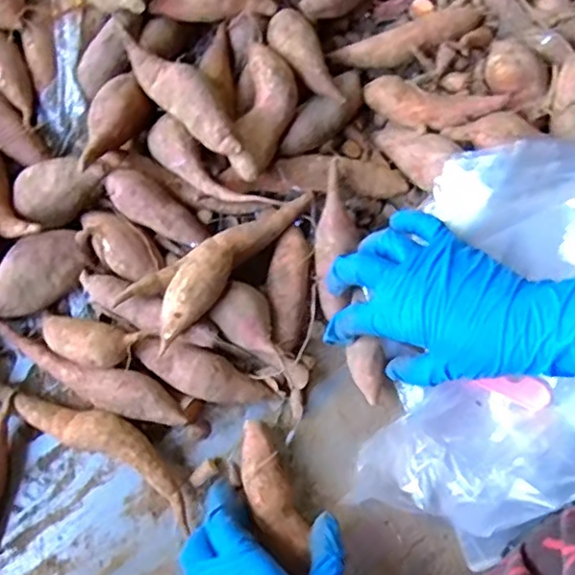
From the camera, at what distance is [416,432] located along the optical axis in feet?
1.36

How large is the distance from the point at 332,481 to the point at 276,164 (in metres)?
0.23

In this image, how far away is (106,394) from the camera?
0.42m

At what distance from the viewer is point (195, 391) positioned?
1.390 feet

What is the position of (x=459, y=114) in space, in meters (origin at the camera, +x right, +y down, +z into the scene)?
(0.126, -0.127, 0.450)

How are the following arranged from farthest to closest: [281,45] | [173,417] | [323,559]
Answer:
[281,45] > [173,417] > [323,559]

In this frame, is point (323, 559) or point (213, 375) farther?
point (213, 375)

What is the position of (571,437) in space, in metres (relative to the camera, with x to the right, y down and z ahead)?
(0.196, 0.103, 0.423)

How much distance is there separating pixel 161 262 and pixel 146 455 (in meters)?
0.14

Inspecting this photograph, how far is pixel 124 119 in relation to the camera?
0.45 m

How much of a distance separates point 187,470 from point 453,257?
0.24 m

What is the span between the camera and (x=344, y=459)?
0.44 m

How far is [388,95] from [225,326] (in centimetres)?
21.6

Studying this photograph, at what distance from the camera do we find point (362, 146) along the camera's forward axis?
488mm

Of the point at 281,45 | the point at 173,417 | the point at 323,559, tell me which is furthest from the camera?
the point at 281,45

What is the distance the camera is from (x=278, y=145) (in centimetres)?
44.6

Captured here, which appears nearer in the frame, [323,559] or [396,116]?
[323,559]

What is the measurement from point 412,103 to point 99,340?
0.29 metres

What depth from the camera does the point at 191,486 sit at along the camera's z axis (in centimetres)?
43.1

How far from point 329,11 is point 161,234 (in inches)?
8.64

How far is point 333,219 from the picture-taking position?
43.9cm

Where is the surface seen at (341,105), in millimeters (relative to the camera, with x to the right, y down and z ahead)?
(41, -137, 459)

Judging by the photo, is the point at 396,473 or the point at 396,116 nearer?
the point at 396,473
